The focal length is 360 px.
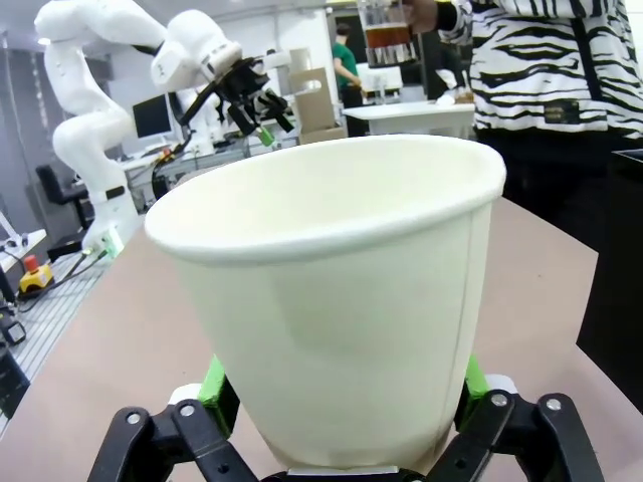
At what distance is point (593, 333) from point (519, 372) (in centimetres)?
6.1

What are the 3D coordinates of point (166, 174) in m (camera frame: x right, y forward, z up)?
(-1.027, 2.236, 0.497)

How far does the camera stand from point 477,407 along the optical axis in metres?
0.087

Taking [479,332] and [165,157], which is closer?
[479,332]

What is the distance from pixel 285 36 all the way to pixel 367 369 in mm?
6513

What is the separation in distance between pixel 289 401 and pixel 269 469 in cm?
13.9

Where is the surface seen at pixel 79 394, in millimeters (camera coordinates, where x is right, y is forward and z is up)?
(-209, 250, -125)

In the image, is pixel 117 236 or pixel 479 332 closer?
pixel 479 332

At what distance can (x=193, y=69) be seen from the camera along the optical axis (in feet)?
2.116

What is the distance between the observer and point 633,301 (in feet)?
0.519

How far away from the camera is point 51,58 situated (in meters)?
0.655

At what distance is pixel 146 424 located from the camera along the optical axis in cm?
8.4

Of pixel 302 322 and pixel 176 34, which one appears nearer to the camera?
pixel 302 322

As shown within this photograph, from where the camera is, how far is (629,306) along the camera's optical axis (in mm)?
162

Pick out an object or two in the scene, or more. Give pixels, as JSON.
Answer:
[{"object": "jug", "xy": [387, 34]}]

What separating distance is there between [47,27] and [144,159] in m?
1.933

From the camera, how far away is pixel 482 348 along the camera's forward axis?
241 millimetres

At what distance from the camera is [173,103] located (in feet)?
8.850
